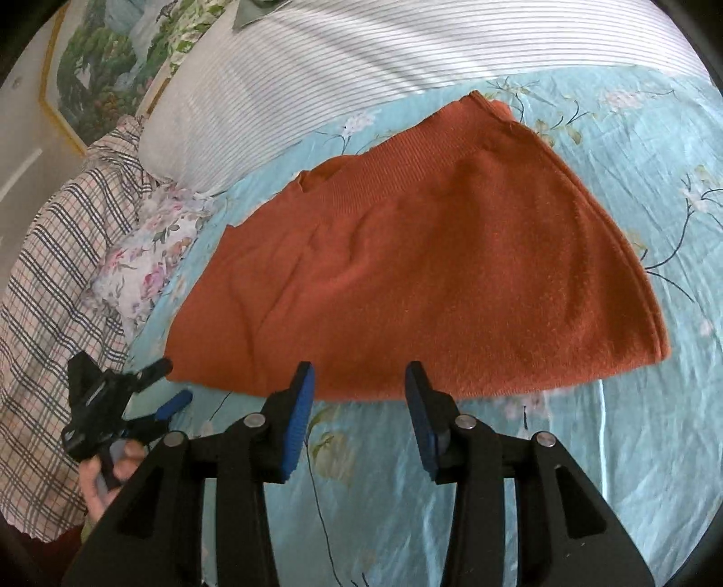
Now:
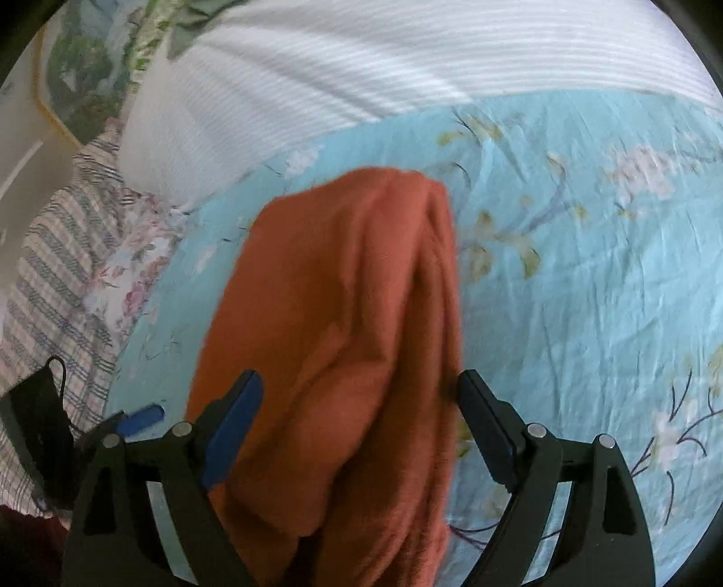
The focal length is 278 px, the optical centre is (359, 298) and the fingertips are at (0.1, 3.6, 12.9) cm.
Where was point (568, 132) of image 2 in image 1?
[571, 86]
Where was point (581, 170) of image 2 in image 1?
[586, 101]
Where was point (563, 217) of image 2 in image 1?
[586, 118]
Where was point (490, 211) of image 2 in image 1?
[542, 119]
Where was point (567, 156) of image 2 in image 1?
[575, 96]
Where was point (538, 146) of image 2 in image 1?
[555, 93]
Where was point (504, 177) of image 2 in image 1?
[541, 106]
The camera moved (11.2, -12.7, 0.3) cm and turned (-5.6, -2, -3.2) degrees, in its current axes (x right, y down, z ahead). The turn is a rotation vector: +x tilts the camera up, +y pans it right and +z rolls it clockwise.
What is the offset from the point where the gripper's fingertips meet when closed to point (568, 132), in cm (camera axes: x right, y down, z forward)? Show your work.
Match in image 1: (571, 86)
Lens distortion: too large to triangulate
Depth by eye ≈ 14.8 cm
Right of the camera ≈ 17.2 cm
Down from the camera ≈ -13.6 cm
Offset = (right, down, depth) − fingertips = (17.2, -13.6, 14.8) − (0.1, 3.6, 12.9) = (17.1, -17.2, 1.9) cm
Between the fingers? no
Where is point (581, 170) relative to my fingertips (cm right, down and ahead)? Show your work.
Match in image 1: (586, 101)
Lens distortion: too large to triangulate
Depth by eye ≈ 12.8 cm
Right of the camera ≈ 15.1 cm
Down from the camera ≈ -8.7 cm
Offset = (right, down, depth) − fingertips = (15.1, -8.7, 12.8) − (0.1, 3.6, 12.9) = (15.0, -12.3, -0.1) cm
Between the fingers? no
